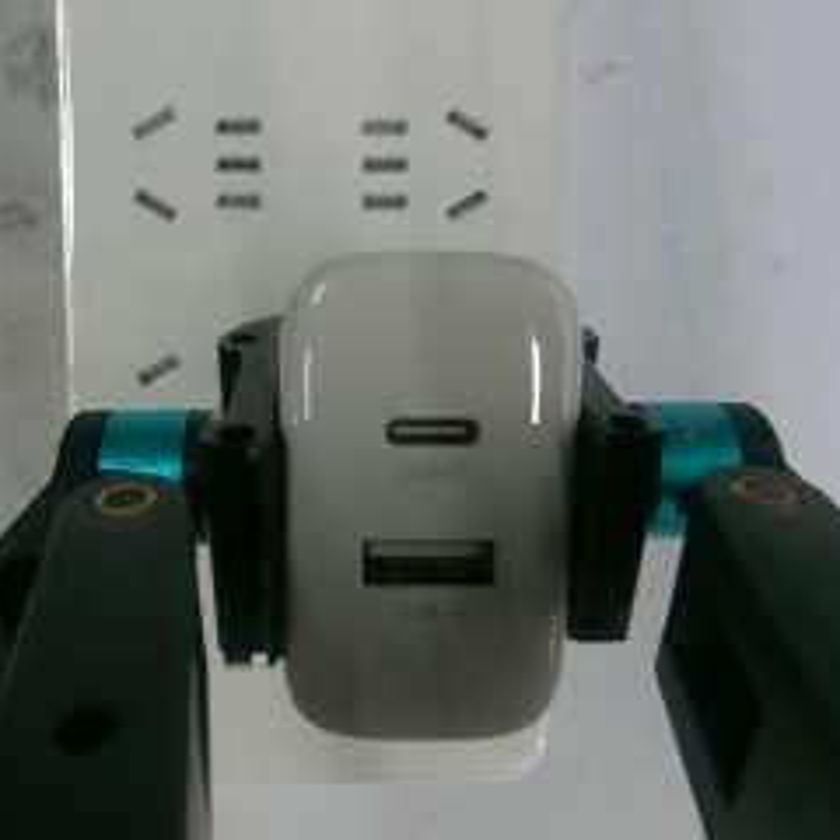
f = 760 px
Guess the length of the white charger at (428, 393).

The real-world length of the white charger at (428, 393) comes to approximately 6.1 cm.

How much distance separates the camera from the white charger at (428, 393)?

The white charger at (428, 393) sits 9.1 cm from the camera.

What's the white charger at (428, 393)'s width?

The real width of the white charger at (428, 393) is roughly 3.4 cm.

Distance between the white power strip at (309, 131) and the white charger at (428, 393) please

In the real scene, the white power strip at (309, 131) and the white charger at (428, 393) are separated by 6.2 cm, point to point.

